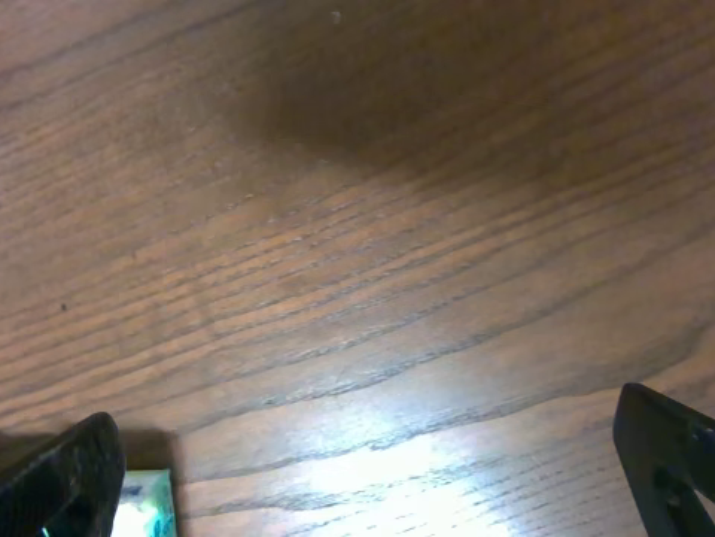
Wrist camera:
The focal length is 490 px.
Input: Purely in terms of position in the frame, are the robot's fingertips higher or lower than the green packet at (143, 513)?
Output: Higher
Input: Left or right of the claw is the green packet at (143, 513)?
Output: Left
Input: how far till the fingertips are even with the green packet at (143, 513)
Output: About 5.2 centimetres
